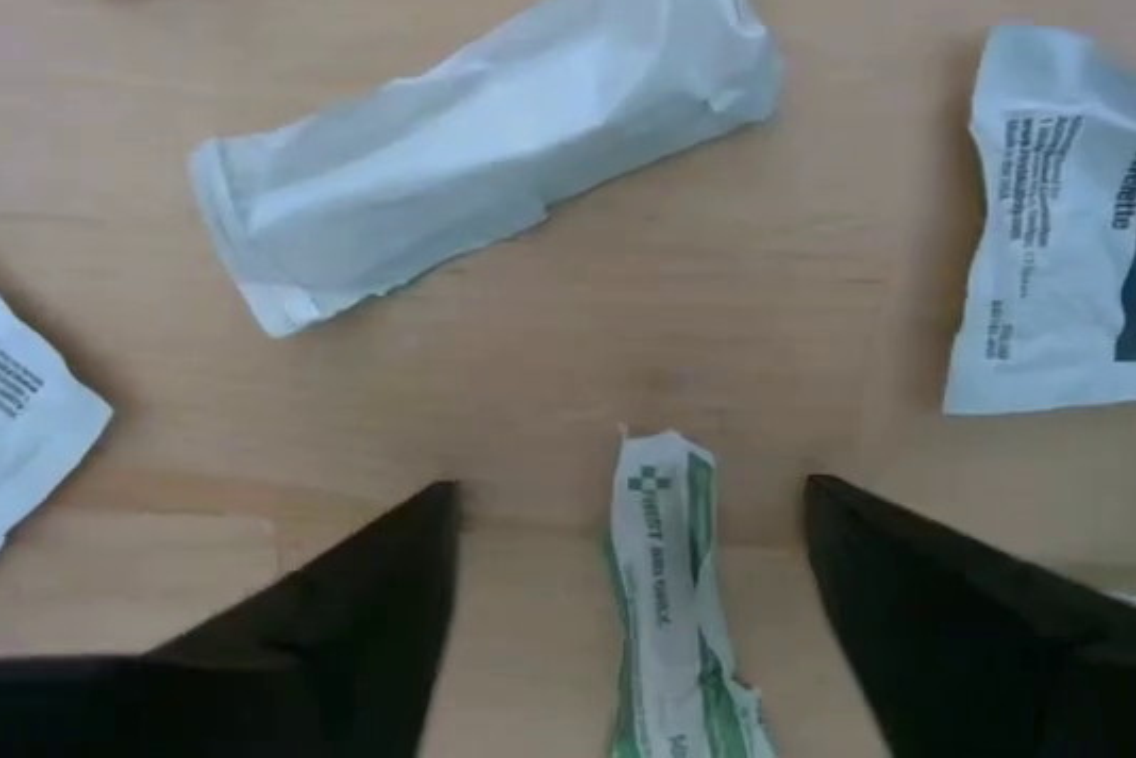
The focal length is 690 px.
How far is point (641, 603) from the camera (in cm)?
11.3
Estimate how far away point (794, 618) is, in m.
0.11
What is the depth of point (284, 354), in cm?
10.4
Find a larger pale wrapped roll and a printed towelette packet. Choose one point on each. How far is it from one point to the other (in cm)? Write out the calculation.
Larger pale wrapped roll: at (483, 150), depth ≈ 9.3 cm
Printed towelette packet: at (1115, 213), depth ≈ 9.0 cm
Difference in the image plane ≈ 8.4 cm
Depth difference = 9.3 − 9.0 = 0.3 cm
Distance = √(difference in the image plane² + depth difference²) = √(8.4² + 0.3²) = 8.4 cm
